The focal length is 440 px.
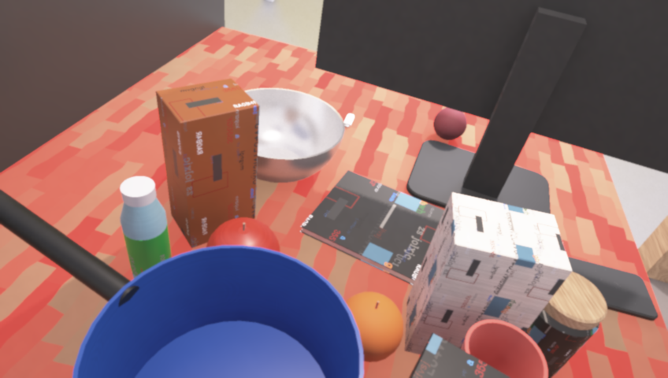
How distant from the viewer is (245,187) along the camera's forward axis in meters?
0.520

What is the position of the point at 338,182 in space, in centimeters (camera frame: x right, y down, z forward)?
(0.6, -1.0, 65.0)

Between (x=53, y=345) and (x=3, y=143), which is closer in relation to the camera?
(x=53, y=345)

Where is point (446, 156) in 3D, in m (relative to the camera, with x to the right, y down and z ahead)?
(0.191, -0.056, 0.747)

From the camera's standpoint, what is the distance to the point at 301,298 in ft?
1.348

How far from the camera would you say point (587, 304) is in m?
0.409

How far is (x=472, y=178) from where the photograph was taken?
67.0cm

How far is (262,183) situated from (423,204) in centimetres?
23.6

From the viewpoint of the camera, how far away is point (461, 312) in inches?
16.14

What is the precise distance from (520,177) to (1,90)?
754 millimetres

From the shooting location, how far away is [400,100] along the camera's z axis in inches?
35.42

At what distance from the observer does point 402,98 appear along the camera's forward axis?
90.9 cm

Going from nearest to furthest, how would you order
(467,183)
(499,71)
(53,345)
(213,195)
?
1. (53,345)
2. (213,195)
3. (499,71)
4. (467,183)

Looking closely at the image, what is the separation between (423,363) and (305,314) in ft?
0.523

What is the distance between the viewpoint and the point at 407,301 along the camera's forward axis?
511mm

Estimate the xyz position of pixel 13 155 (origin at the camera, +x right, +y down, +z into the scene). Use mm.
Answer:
(-430, -45, 589)

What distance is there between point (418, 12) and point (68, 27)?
486 millimetres

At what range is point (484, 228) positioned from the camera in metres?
0.378

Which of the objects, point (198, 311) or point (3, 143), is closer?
point (198, 311)

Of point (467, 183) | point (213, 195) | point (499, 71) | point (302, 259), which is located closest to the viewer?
point (213, 195)

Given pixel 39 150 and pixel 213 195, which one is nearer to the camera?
pixel 213 195

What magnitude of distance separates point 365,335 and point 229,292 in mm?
138

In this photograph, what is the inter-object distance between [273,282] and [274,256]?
3.6 centimetres
